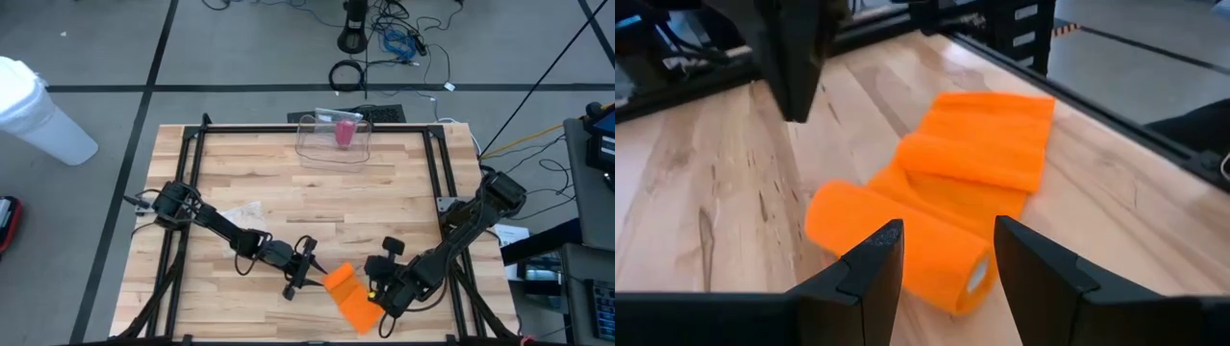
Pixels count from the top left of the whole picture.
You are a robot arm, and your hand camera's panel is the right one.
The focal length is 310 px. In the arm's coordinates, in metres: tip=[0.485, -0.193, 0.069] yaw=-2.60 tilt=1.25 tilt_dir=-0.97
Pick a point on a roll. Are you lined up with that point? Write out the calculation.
Roll: pixel (937, 253)
Spot straight below the gripper: (963, 287)
Gap right in the image: about -0.010 m
Gap up in the image: about 0.015 m
Image right, in the arm's axes = (cos(yaw), sin(yaw)) = (cos(-2.60), sin(-2.60)) = (-0.857, -0.516)
Image up, in the arm's axes = (-sin(yaw), cos(yaw)) = (0.516, -0.857)
Move = gap right * image right + gap up * image up = -0.010 * (-0.857, -0.516) + 0.015 * (0.516, -0.857) = (0.016, -0.008) m
Target = tip + move = (0.485, -0.193) + (0.016, -0.008) = (0.501, -0.201) m
Length of the move = sqrt(0.016^2 + (-0.008)^2) = 0.018 m
Lined up (within 0.02 m)? 0.018 < 0.02, so yes
